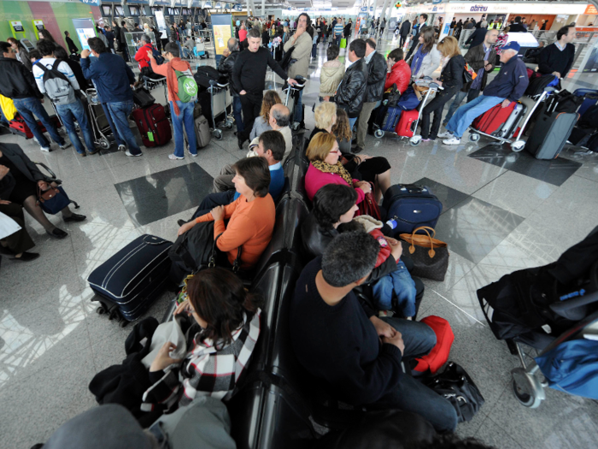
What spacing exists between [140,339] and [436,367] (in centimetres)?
191

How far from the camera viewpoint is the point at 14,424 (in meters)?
1.69

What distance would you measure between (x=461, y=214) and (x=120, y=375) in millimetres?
3855

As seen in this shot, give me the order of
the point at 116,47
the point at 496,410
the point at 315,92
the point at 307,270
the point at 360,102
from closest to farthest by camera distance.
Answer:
the point at 307,270
the point at 496,410
the point at 360,102
the point at 315,92
the point at 116,47

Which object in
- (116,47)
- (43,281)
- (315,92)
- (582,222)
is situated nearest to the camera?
(43,281)

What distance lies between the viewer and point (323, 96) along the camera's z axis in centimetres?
544

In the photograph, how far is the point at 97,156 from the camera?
4934 mm

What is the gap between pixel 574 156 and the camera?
17.6 feet

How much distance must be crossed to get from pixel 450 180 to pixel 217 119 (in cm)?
513

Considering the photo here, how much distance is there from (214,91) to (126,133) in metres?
1.89

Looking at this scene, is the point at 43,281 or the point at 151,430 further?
the point at 43,281

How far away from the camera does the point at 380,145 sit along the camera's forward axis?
5582mm

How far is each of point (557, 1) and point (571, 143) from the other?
91.7ft

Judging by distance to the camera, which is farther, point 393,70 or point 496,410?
point 393,70

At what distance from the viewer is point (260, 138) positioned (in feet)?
8.41

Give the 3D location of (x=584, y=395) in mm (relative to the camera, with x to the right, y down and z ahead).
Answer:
(1630, 974, 1605)

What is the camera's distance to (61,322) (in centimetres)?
227

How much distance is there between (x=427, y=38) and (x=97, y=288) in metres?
6.76

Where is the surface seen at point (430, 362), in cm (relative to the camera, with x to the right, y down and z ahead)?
(87, 91, 187)

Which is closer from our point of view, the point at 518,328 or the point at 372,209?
the point at 518,328

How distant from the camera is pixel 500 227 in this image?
3436 millimetres

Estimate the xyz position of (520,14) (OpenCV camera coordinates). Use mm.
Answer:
(19601, -18581, 24891)

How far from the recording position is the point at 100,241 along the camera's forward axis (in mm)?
3090
